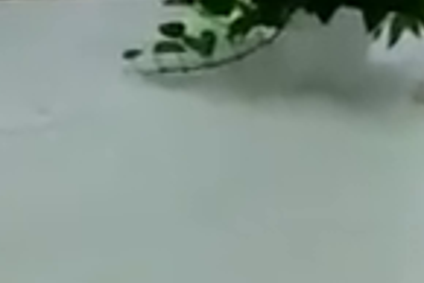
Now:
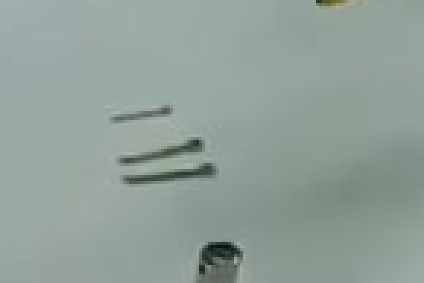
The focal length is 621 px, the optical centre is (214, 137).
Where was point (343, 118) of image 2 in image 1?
out of view
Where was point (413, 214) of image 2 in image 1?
out of view
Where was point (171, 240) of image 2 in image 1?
out of view
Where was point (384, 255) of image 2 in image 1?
out of view
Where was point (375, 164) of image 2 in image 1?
out of view
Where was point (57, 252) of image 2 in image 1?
out of view
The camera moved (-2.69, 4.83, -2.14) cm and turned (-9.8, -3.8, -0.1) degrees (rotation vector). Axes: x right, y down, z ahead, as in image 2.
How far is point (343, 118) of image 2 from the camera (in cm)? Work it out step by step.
In image 1: out of view, so can't triangulate
Estimated depth ≈ 43.0 cm
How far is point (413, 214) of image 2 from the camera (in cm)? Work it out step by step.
In image 1: out of view, so can't triangulate
Estimated depth ≈ 34.2 cm
